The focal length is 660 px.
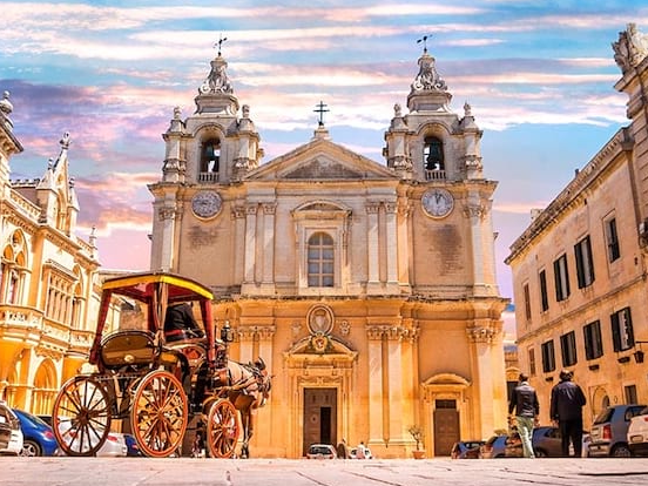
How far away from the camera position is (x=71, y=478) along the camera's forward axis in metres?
4.97

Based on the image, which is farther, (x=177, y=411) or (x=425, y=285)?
(x=425, y=285)

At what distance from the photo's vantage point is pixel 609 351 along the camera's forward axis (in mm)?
21415

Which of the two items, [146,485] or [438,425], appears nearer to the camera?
[146,485]

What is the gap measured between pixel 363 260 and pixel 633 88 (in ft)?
44.2

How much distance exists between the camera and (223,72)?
1338 inches

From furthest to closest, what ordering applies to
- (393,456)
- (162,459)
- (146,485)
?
(393,456) → (162,459) → (146,485)

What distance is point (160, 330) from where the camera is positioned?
8685mm

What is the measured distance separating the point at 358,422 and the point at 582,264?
35.4 ft

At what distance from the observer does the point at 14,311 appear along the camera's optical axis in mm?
22601

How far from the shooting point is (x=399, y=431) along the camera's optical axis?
26202 millimetres

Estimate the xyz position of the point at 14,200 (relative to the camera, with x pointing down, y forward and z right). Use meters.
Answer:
(-1.59, 24.61, -11.51)

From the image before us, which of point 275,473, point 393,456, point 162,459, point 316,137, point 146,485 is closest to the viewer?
point 146,485

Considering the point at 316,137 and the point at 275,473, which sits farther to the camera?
the point at 316,137

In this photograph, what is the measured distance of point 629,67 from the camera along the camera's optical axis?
62.3 ft

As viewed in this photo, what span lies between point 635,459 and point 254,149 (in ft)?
81.4

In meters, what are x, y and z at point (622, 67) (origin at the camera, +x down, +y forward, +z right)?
(-5.17, 19.30, 8.81)

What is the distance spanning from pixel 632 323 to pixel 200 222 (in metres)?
18.7

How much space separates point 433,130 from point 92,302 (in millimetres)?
18365

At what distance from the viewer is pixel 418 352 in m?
28.2

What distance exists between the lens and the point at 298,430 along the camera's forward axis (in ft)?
88.3

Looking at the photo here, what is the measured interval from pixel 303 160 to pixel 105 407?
74.1 feet

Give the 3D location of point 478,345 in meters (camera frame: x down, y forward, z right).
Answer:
(4.37, 27.74, 6.57)
